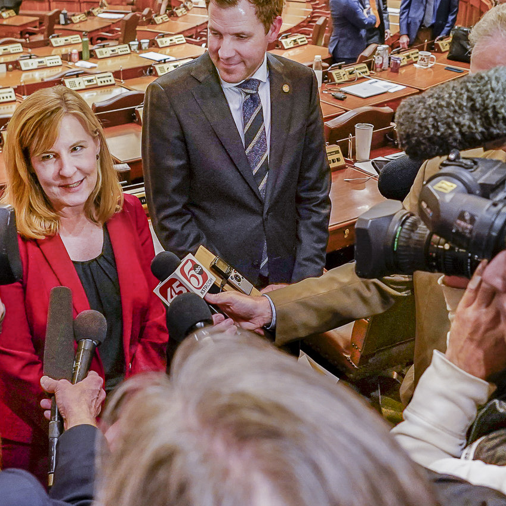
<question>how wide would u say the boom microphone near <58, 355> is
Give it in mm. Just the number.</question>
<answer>41</answer>
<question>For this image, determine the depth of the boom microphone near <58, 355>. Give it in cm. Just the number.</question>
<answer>130.7</answer>
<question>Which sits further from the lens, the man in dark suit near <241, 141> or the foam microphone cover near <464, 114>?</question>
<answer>man in dark suit</answer>
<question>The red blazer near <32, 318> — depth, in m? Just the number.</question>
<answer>1.761</answer>
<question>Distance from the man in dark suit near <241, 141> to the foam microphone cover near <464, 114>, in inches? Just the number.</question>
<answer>37.8</answer>
